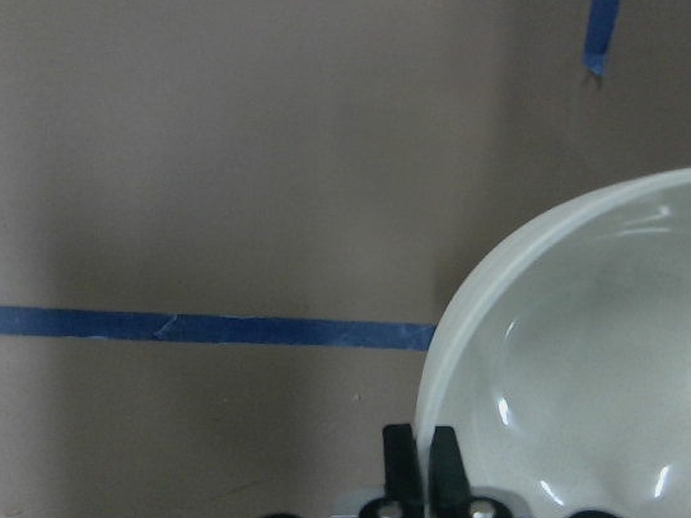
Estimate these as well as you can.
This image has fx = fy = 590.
is the camera less than 8cm away from the spot at (x=589, y=284)
Answer in JSON.
=> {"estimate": false}
Along the viewing direction, how far away is the bowl at pixel (x=624, y=363)? [centimetres] Roughly is fine. Answer in JSON.
=> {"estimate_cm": 20}
